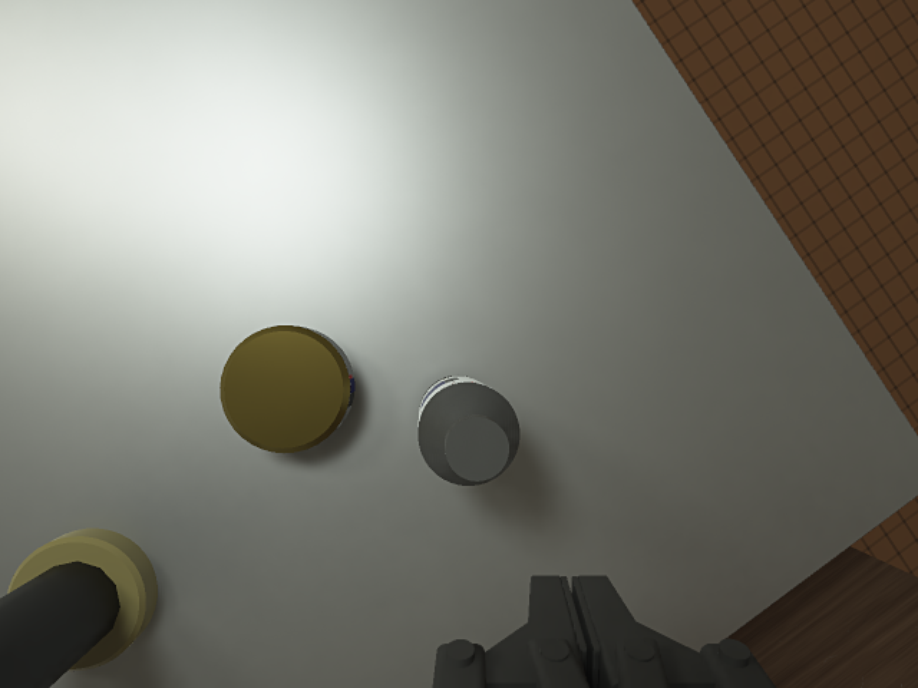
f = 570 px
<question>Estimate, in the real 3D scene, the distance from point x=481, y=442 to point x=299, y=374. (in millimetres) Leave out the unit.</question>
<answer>160</answer>
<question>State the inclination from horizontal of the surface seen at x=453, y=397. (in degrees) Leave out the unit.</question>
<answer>63</answer>
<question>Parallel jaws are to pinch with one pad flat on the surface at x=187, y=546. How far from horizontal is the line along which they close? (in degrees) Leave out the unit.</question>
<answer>90</answer>
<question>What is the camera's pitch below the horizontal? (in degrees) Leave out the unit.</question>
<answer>86</answer>
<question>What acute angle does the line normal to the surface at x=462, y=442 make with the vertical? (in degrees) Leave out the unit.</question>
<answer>0</answer>
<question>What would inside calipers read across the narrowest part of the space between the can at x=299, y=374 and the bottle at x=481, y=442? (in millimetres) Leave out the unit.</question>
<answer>47</answer>
